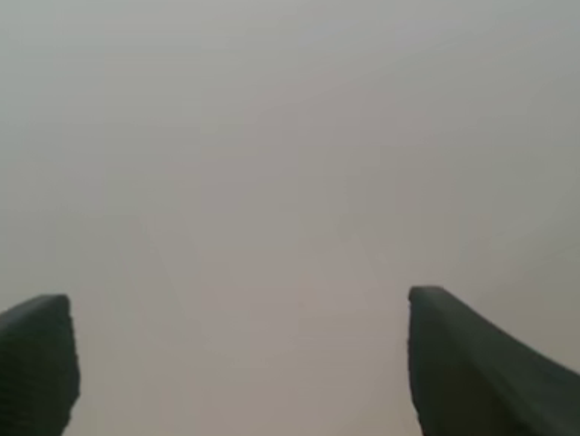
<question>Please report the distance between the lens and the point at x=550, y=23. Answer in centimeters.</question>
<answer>37.0 cm.</answer>
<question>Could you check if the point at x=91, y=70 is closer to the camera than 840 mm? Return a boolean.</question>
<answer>True</answer>
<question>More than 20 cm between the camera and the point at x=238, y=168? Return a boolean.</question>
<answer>True</answer>
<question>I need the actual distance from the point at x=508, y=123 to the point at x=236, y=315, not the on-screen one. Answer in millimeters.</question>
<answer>242 mm.</answer>
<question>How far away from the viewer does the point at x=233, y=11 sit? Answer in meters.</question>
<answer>0.359 m.</answer>
